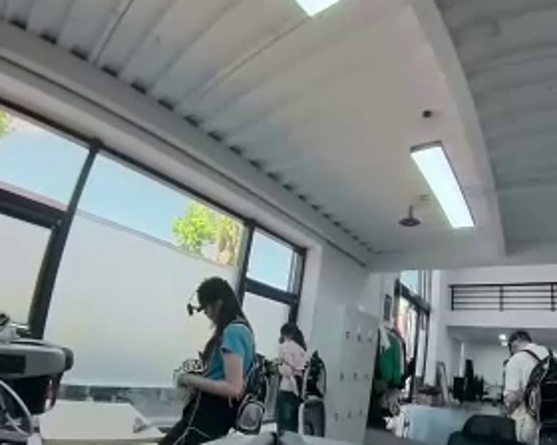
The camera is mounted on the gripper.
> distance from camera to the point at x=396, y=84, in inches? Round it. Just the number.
71
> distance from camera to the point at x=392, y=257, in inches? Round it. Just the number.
166
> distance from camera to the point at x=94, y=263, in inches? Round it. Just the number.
84
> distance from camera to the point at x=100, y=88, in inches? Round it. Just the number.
78
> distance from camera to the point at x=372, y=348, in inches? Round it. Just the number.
135
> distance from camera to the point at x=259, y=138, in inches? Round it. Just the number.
101
